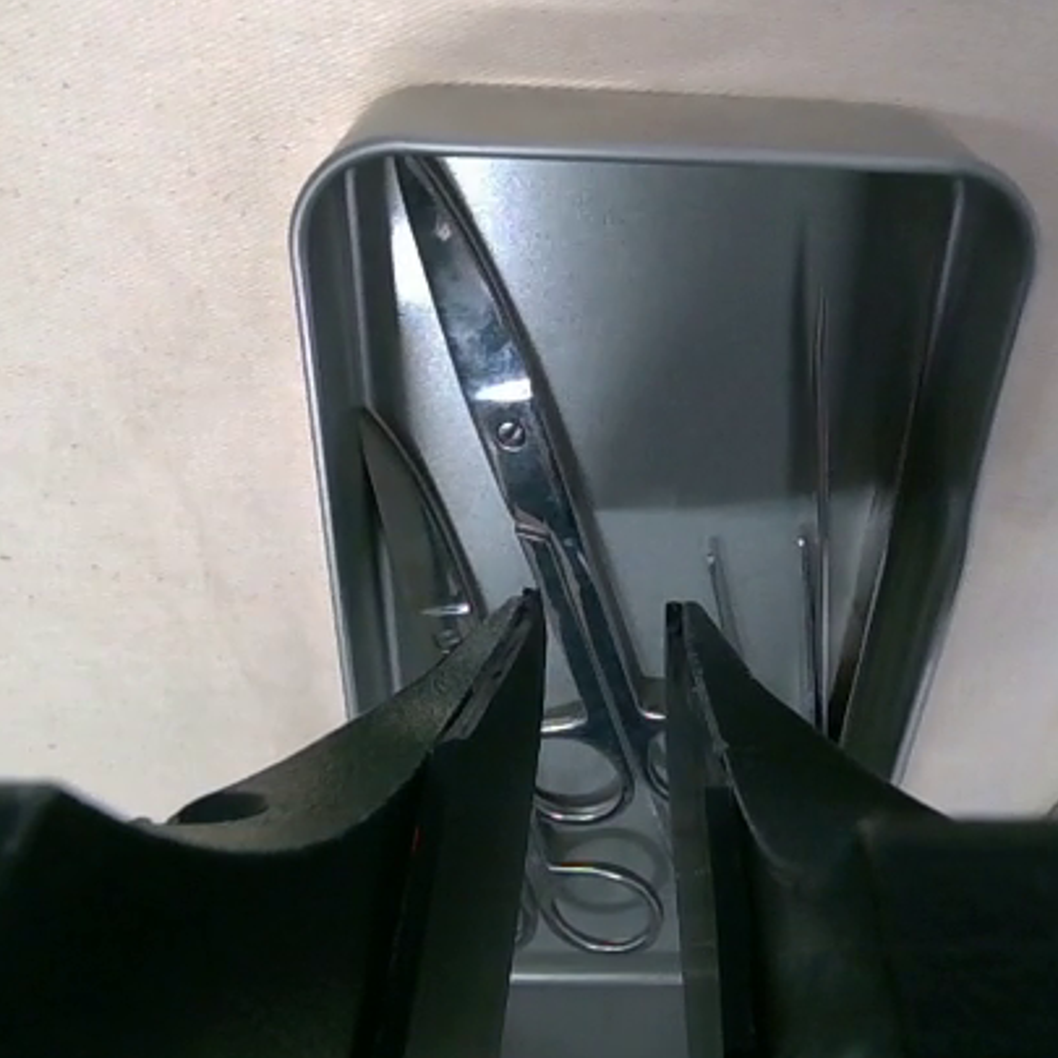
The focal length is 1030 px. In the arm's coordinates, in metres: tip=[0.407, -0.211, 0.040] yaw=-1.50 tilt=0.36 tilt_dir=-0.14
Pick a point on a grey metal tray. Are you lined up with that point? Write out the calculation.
Grey metal tray: at (659, 228)
Spot straight below the gripper: (596, 528)
Offset right in the image ~ 0.010 m
Offset up in the image ~ 0.050 m
Image right, in the arm's axes = (cos(yaw), sin(yaw)) = (cos(-1.50), sin(-1.50)) = (0.071, -0.997)
Image up, in the arm's axes = (-sin(yaw), cos(yaw)) = (0.997, 0.071)
Move = offset right * image right + offset up * image up = 0.010 * (0.071, -0.997) + 0.050 * (0.997, 0.071) = (0.051, -0.006) m
Goal = tip + move = (0.407, -0.211) + (0.051, -0.006) = (0.458, -0.217) m
Distance to move = sqrt(0.051**2 + (-0.006)**2) = 0.051 m
Lined up (within 0.02 m)? 0.051 >= 0.02, so no
